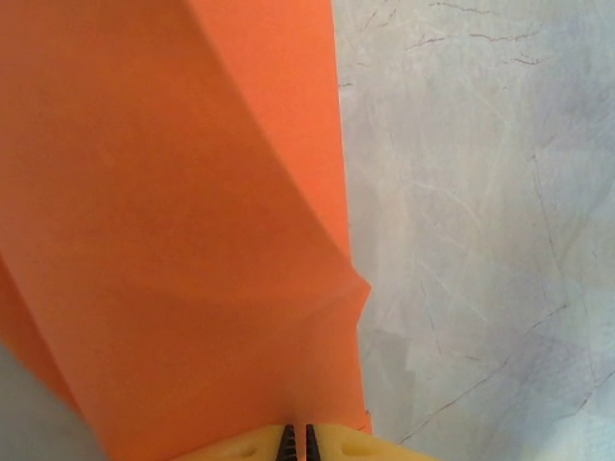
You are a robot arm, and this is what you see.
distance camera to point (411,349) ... 0.114 m
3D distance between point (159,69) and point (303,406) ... 0.062 m
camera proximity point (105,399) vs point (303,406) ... point (105,399)
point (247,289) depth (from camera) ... 0.079 m
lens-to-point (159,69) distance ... 0.065 m
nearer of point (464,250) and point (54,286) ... point (54,286)
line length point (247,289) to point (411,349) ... 0.052 m
